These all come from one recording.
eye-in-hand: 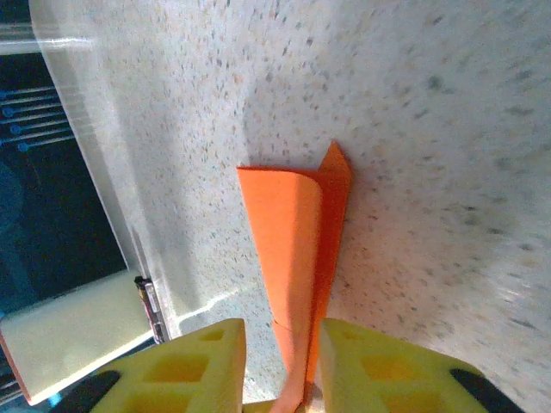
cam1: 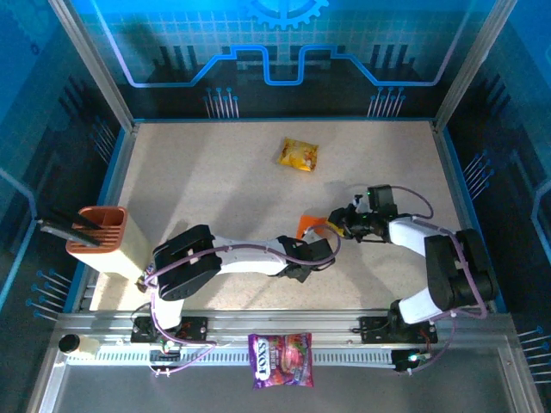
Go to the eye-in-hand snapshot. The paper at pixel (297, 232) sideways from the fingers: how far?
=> The lateral offset of the paper at pixel (297, 232) from the gripper fingertips is 0.008m to the right.
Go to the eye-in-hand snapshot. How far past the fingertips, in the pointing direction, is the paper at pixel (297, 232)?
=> The gripper's remaining advance to be level with the paper at pixel (297, 232) is 0.064m.
